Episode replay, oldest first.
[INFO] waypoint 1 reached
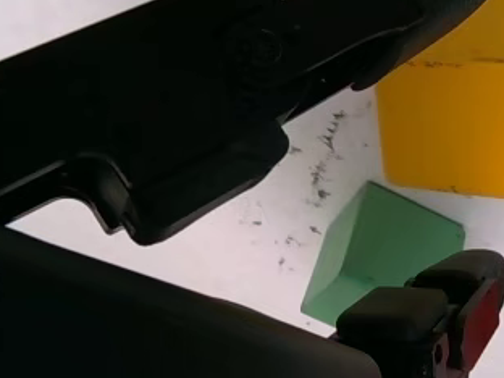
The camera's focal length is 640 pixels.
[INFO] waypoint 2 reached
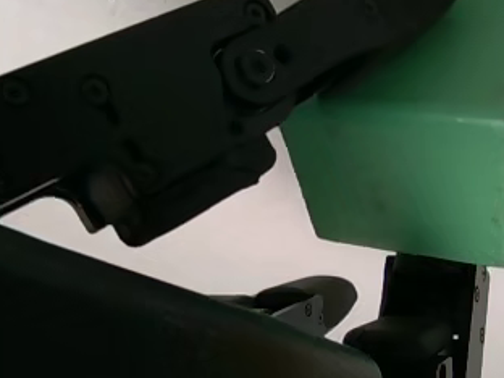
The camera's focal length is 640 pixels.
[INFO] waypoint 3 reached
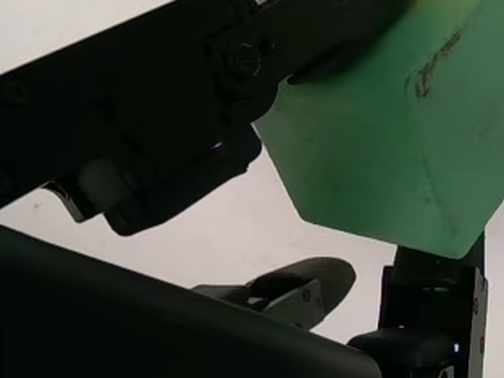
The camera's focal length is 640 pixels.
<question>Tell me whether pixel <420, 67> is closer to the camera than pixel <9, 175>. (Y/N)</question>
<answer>N</answer>
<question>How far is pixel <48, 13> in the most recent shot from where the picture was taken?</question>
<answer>Approximately 38.7 centimetres.</answer>
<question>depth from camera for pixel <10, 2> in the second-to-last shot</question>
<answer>Somewhere near 21.7 centimetres.</answer>
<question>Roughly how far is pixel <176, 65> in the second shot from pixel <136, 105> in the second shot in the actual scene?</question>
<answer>roughly 0.8 centimetres</answer>
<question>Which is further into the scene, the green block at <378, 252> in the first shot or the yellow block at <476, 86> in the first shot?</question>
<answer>It would be the green block.</answer>
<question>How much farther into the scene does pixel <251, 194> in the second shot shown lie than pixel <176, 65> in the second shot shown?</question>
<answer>Pixel <251, 194> in the second shot shown is 20.0 centimetres farther back.</answer>
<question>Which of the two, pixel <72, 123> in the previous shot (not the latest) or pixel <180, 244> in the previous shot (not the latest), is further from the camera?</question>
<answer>Pixel <180, 244> in the previous shot (not the latest) sits farther back.</answer>
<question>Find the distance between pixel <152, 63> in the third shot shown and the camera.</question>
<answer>Depth: 8.8 centimetres.</answer>
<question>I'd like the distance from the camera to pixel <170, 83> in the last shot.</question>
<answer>Maybe 8.9 centimetres.</answer>
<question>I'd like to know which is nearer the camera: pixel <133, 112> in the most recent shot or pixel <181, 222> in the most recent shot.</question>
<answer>That would be pixel <133, 112> in the most recent shot.</answer>
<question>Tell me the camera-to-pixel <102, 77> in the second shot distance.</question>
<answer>8.4 centimetres from the camera.</answer>
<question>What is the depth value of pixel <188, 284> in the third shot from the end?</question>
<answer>It's 40.2 centimetres away.</answer>
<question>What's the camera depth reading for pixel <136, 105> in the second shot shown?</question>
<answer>The camera is 8.6 centimetres from pixel <136, 105> in the second shot shown.</answer>
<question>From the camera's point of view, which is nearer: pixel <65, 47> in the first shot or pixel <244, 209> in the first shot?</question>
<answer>Pixel <65, 47> in the first shot is in front.</answer>
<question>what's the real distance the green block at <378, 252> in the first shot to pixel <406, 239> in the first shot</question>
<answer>It comes to 1.5 centimetres.</answer>
